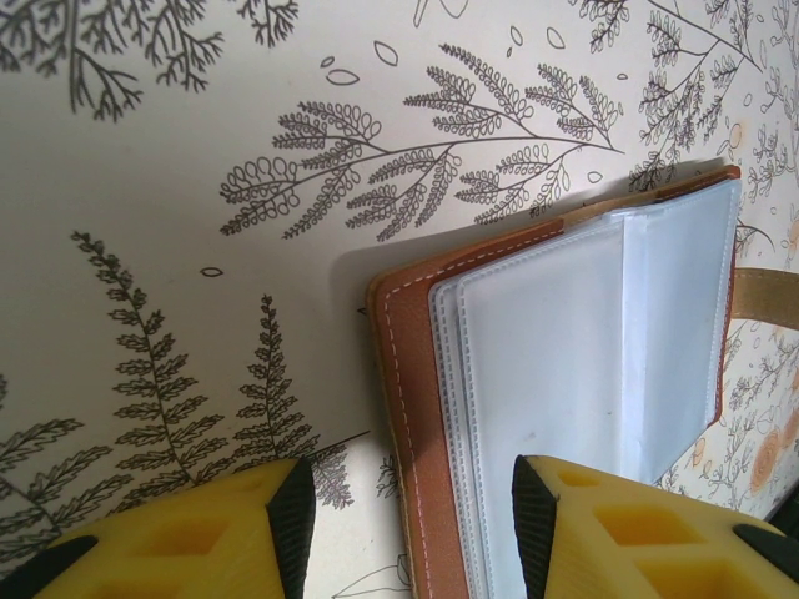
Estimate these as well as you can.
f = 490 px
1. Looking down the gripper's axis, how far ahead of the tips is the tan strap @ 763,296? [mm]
99
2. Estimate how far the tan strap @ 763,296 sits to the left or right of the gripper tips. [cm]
13.7 right
